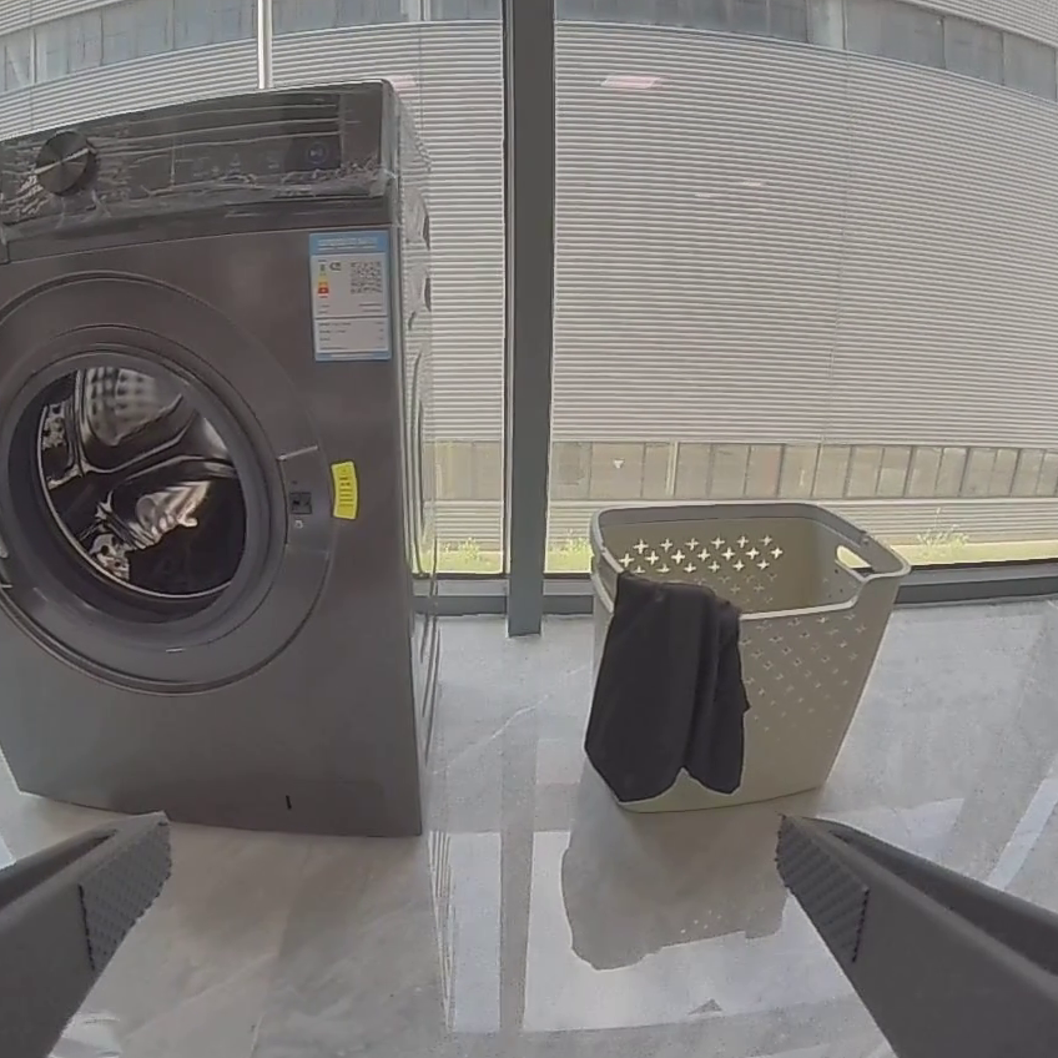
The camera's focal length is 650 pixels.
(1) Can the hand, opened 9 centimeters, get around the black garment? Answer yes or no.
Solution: no
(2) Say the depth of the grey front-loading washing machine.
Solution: 69.1 centimeters
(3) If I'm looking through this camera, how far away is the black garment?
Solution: 66.4 centimeters
